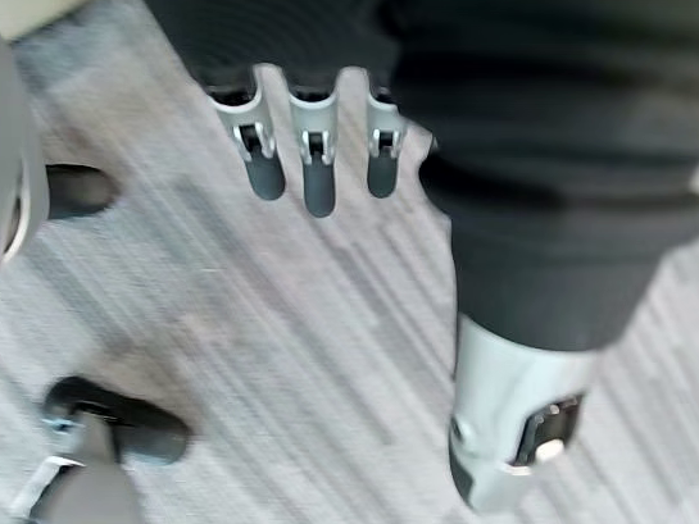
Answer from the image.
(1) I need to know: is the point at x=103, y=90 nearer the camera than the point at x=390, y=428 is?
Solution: Yes
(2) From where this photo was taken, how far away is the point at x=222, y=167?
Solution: 56.1 cm
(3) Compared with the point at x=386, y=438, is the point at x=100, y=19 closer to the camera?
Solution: Yes
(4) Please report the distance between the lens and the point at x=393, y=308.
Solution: 62.9 cm
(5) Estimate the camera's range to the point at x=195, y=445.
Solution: 54.6 cm
